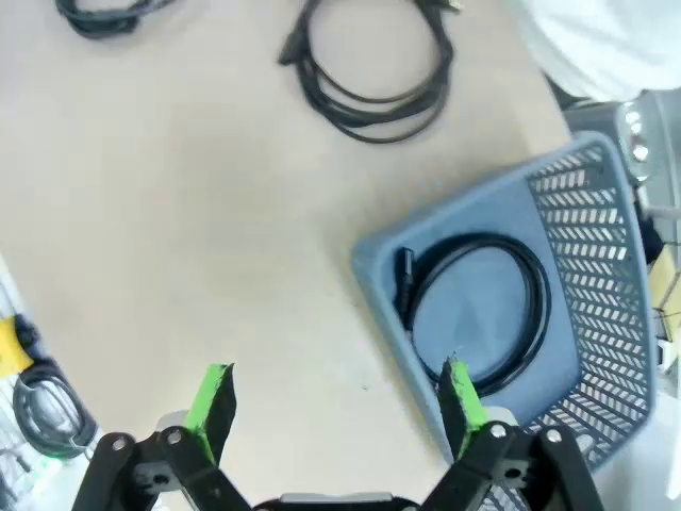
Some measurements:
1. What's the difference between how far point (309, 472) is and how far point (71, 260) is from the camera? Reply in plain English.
It's 64 millimetres farther away.
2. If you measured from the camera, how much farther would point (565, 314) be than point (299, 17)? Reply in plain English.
Something like 99 millimetres.
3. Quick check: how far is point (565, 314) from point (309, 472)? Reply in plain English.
Best guess: 331 millimetres.
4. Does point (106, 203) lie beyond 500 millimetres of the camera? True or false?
false
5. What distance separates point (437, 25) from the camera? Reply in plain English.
Somewhere near 313 millimetres.
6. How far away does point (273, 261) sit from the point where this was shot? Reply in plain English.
Maybe 326 millimetres.
